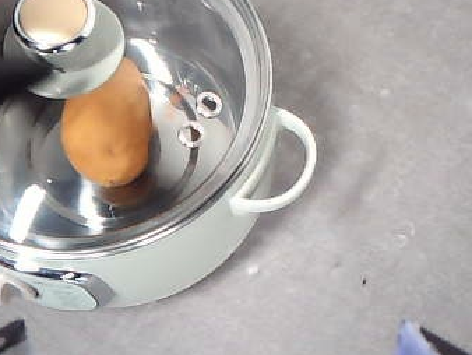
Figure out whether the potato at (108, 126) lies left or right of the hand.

left

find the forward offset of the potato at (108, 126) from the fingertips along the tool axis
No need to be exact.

299 mm

